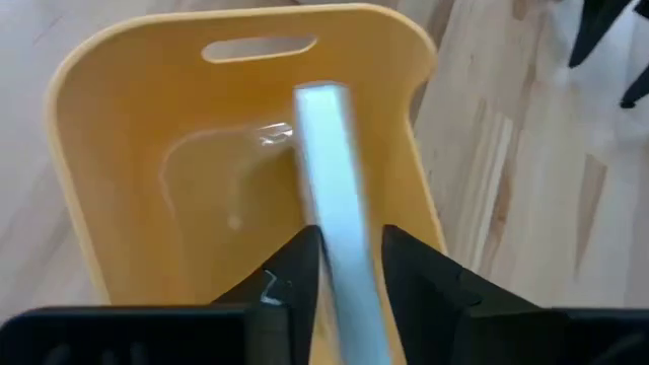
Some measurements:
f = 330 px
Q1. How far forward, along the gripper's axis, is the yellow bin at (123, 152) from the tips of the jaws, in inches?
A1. 1.4 inches.

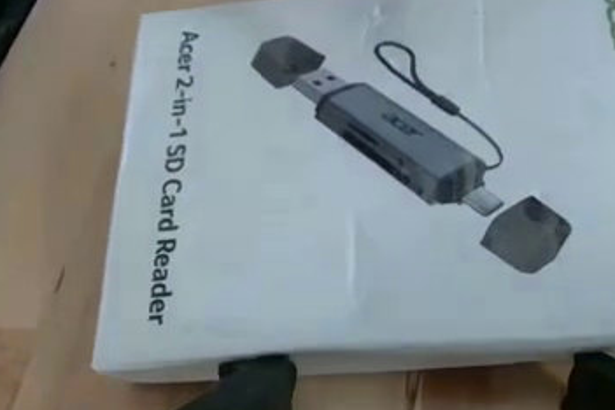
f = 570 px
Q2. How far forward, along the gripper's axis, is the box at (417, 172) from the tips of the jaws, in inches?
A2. 0.6 inches.

